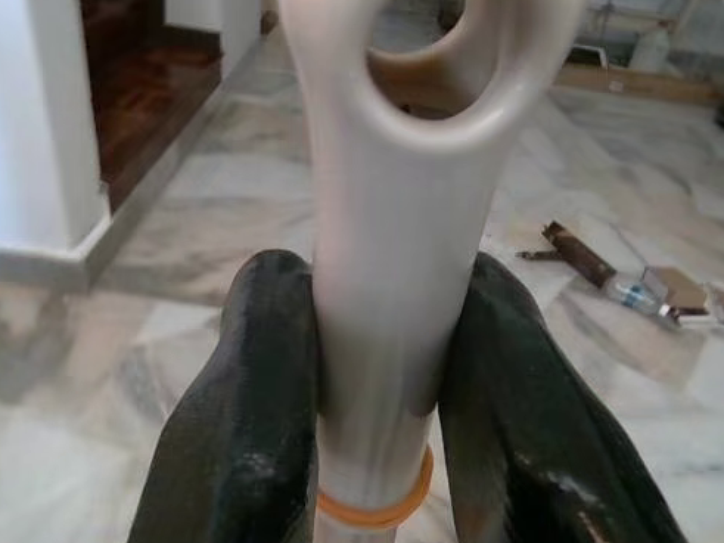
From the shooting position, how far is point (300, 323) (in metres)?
0.07

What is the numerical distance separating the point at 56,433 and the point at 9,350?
0.21m

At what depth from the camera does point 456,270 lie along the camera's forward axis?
0.250 ft

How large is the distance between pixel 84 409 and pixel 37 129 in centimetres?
47.7

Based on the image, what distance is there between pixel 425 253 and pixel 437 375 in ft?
0.08

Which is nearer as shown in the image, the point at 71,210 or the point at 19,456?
the point at 19,456

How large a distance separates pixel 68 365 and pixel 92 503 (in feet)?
0.89

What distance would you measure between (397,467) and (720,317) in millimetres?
1523

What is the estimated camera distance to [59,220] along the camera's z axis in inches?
42.48

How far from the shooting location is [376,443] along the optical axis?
0.312 ft

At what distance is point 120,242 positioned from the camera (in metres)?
1.28

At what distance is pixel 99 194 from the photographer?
1.18 m

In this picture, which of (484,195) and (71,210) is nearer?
(484,195)

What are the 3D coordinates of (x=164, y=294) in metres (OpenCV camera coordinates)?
(-0.405, 0.046, 1.204)

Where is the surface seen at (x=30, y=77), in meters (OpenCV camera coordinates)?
(-0.534, -0.312, 0.923)

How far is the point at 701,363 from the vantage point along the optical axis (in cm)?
127.7

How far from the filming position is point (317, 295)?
80 mm

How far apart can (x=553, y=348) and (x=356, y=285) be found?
0.03m

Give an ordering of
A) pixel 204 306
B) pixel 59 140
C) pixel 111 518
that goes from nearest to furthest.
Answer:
pixel 111 518
pixel 59 140
pixel 204 306

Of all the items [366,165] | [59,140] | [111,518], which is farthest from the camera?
[59,140]

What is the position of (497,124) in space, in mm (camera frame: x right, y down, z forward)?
(15, -16, 65)

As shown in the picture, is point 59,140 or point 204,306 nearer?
point 59,140

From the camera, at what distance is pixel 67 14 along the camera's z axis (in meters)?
0.96
